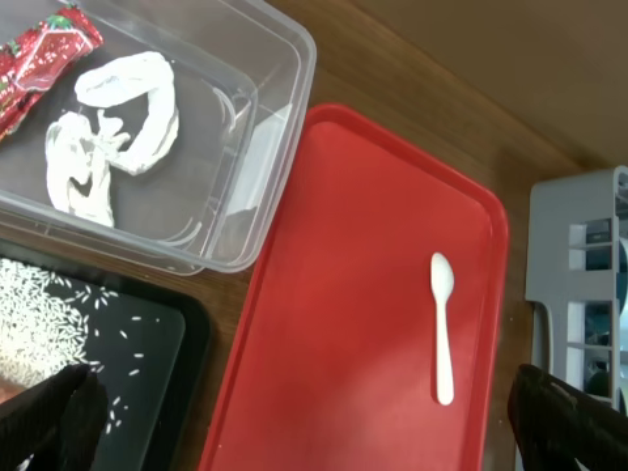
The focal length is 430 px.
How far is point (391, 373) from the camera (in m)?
0.42
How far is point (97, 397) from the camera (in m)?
0.09
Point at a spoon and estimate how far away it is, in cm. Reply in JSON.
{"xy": [441, 268], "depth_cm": 46.0}
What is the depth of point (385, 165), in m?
0.45
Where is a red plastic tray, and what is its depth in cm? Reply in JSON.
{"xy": [327, 406], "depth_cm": 38.1}
